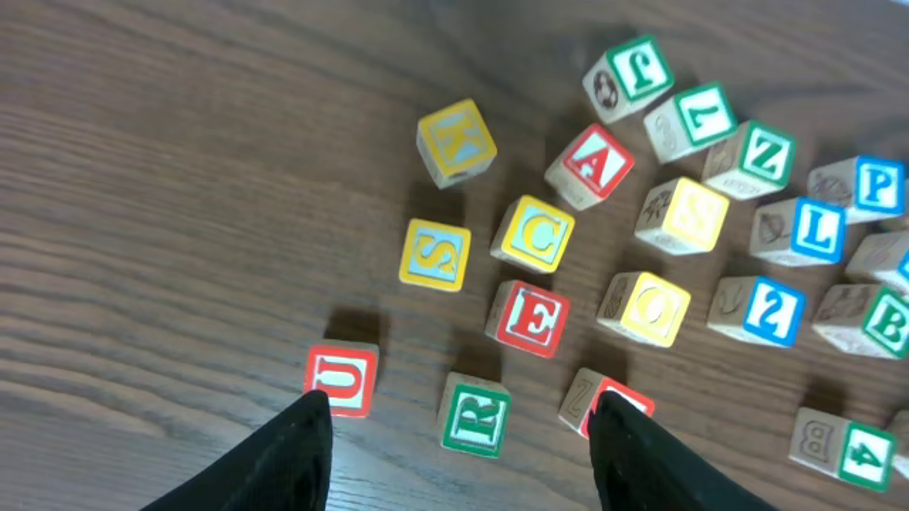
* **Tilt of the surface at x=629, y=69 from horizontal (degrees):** 3
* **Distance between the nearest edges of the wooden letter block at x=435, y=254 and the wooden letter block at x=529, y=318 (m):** 0.020
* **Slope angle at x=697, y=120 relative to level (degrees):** 2
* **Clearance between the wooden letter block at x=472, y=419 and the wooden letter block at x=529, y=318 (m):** 0.019
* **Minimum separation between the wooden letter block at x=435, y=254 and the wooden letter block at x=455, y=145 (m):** 0.020
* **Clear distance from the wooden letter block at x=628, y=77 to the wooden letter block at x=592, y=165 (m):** 0.019
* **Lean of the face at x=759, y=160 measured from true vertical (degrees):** 89
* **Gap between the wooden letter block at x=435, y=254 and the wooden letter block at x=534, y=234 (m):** 0.012
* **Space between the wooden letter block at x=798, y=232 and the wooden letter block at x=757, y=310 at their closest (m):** 0.017
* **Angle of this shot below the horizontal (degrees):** 82
